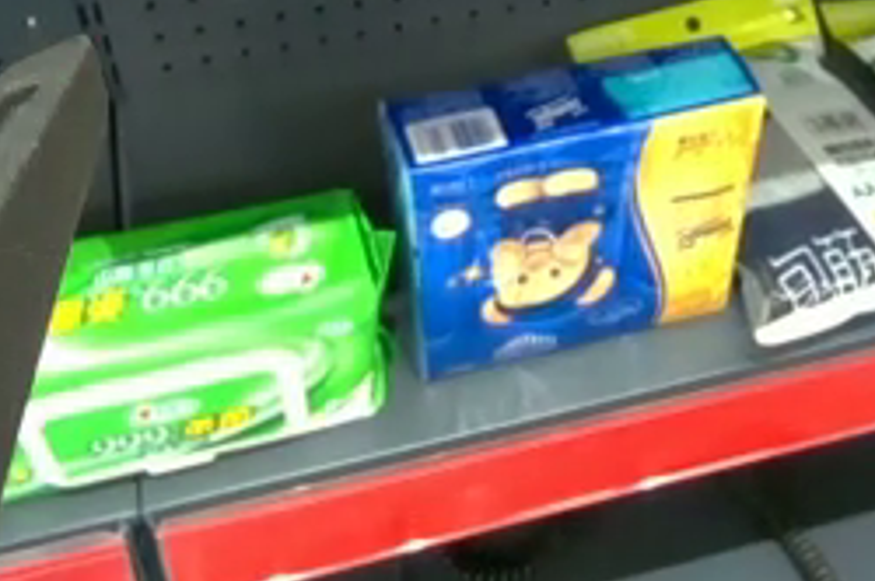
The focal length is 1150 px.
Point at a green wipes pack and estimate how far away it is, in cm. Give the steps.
Pixel: (211, 355)
Edge pixels: (173, 226), (217, 452)
Apparent span = sqrt((217 - 173)**2 + (452 - 226)**2) = 230 px
Real span ~ 10.1 cm
Distance from the camera = focal length * real span / apparent span = 1150 * 10.1 / 230 = 50.5 cm
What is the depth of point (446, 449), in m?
0.531
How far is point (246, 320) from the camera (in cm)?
46.2
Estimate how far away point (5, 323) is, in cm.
10.3
